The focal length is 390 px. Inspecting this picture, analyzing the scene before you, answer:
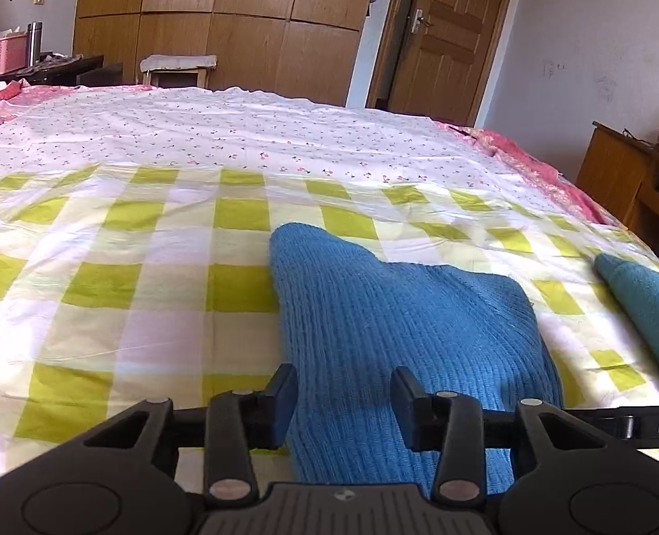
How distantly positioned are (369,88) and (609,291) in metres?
2.516

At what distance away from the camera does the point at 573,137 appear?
192.6cm

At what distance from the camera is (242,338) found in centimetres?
24.8

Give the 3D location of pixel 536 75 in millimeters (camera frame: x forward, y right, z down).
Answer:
(2194, 1412, -1350)

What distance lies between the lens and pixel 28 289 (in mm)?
233

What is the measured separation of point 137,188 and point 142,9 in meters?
1.946

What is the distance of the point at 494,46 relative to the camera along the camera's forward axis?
2.480m

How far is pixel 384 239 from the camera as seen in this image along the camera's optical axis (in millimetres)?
399

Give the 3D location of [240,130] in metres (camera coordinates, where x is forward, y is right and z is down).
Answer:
(0.673, -0.163, -0.251)

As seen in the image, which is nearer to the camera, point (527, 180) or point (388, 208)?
point (388, 208)

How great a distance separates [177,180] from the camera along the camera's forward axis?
1.445ft

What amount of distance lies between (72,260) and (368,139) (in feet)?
2.065

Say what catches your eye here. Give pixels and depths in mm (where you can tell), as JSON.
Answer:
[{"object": "yellow-and-white checked sheet", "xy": [105, 281], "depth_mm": 265}, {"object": "folded blue knit sweater", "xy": [408, 323]}, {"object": "small-flowered white sheet", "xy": [235, 135], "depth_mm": 644}, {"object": "wooden cabinet", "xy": [612, 177], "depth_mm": 1201}]

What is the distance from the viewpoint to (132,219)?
344 millimetres

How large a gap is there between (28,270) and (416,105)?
2736 millimetres

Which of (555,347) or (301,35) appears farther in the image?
(301,35)

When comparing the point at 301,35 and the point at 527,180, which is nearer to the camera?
the point at 527,180

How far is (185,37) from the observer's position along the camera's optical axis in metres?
1.742
